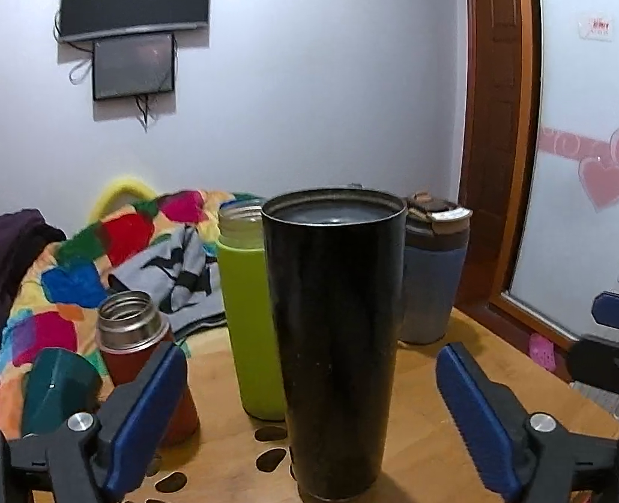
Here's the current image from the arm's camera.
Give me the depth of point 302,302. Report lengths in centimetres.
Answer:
14.9 centimetres
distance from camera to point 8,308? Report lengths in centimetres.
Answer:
64.0 centimetres
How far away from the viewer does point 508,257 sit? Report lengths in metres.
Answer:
1.485 metres
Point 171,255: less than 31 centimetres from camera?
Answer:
no
